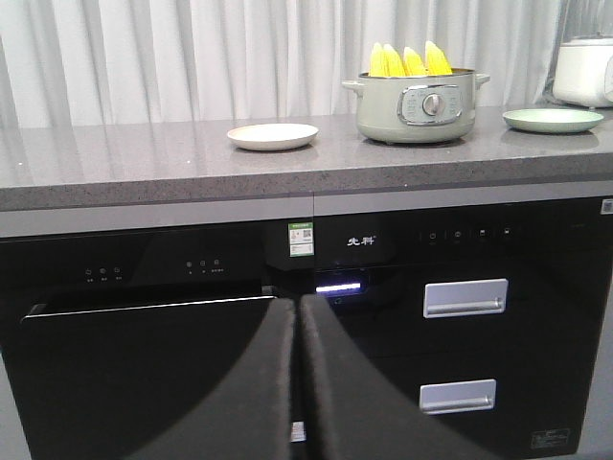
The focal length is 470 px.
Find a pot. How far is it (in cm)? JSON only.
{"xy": [428, 107], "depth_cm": 89.6}
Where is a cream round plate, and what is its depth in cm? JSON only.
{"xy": [282, 141], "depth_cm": 94.5}
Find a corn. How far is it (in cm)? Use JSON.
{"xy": [439, 66], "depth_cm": 103.1}
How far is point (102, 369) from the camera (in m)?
0.914
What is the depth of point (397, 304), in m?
0.939
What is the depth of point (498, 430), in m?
1.073
